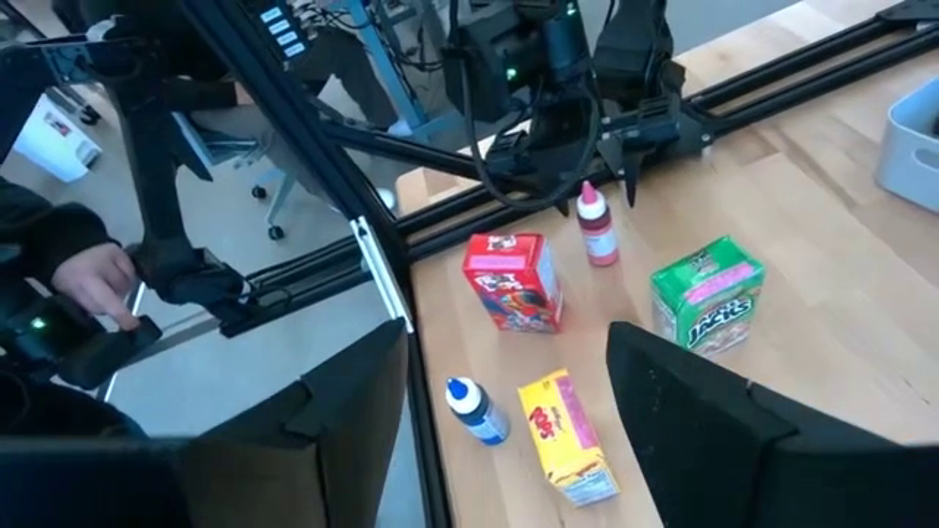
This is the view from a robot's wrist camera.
To aim directly at the yellow carton at 578,474, the end effector must shift, in its own camera frame, down.
The side-to-side move that centers the gripper on the yellow carton at 578,474 is 0.07 m to the right.
The straight-line distance between the gripper tips and the small green cereal carton at 706,288 is 0.30 m.
Along the gripper's pointing direction, the yellow carton at 578,474 lies ahead of the fingertips by 0.16 m.
